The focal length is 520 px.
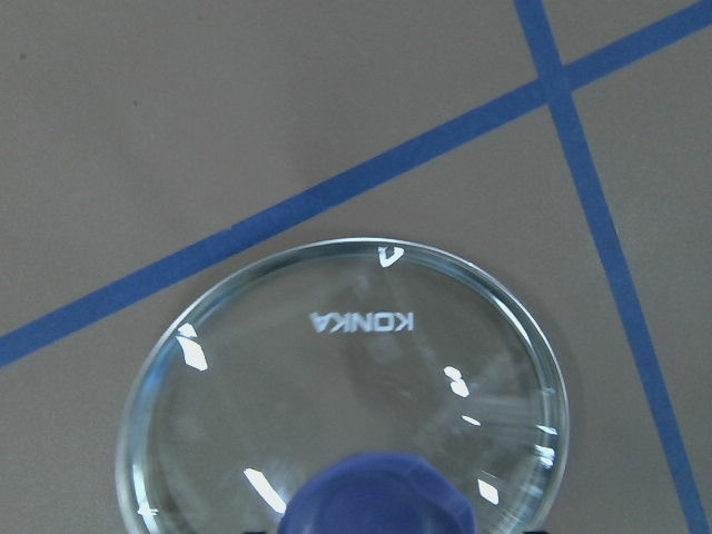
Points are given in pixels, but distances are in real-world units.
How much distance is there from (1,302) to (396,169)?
0.154 m

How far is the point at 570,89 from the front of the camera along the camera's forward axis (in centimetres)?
20.0

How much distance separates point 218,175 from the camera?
0.620ft

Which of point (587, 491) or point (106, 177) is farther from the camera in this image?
point (587, 491)

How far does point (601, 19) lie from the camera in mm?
197

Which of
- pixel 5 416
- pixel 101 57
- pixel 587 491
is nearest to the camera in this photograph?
pixel 101 57

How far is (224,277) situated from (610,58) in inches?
6.76

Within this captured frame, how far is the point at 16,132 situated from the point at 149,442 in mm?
125

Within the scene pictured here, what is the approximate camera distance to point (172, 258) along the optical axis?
0.194m

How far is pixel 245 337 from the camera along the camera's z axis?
20.4cm

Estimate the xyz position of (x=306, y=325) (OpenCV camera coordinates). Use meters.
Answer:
(-0.020, 0.022, 0.206)

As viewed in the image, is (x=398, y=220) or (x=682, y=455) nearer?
(x=398, y=220)

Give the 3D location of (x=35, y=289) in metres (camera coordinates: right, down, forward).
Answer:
(-0.118, 0.008, 0.189)

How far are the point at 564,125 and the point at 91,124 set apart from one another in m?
0.176

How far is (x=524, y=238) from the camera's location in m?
0.210

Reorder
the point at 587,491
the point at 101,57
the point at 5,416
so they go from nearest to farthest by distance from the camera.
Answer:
the point at 101,57 → the point at 5,416 → the point at 587,491

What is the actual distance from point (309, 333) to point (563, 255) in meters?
0.109

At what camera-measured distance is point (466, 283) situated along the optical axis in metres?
0.211

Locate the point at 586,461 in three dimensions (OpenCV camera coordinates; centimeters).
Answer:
(10.4, 8.7, 23.3)

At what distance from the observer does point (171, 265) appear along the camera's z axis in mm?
194

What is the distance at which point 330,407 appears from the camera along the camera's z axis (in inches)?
8.45

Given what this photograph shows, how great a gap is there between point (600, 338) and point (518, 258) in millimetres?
53
